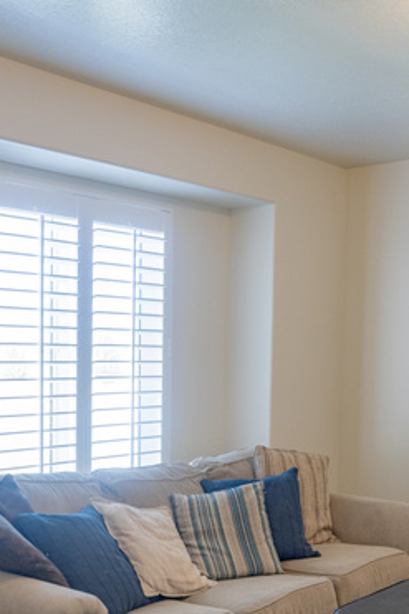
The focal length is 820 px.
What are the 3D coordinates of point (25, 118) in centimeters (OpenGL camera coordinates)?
(-76, 79, -363)

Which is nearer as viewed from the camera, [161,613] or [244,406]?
[161,613]

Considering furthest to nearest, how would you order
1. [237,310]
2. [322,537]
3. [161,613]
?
[237,310], [322,537], [161,613]

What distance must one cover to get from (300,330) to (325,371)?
39cm

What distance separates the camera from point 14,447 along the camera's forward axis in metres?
3.88

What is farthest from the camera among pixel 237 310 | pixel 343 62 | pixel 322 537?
pixel 237 310

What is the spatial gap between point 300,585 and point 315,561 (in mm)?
427

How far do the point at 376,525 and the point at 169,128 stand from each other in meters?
2.31

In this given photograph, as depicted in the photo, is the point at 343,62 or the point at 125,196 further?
the point at 125,196

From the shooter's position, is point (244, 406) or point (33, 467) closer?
point (33, 467)

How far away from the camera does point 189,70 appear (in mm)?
3664

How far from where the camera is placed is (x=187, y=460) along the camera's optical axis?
4799 mm

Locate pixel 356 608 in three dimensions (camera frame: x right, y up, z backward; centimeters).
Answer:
(43, -84, -222)

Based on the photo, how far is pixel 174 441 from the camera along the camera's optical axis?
4.77 metres

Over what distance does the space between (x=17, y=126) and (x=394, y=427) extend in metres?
2.96

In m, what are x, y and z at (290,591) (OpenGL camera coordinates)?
(0.36, -1.18, -3.31)

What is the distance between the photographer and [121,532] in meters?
3.30

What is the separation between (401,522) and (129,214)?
218cm

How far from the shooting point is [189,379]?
16.0ft

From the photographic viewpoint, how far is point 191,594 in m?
3.28

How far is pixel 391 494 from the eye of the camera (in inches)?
203

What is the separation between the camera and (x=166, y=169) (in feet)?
14.0

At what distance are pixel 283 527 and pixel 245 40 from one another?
7.11ft
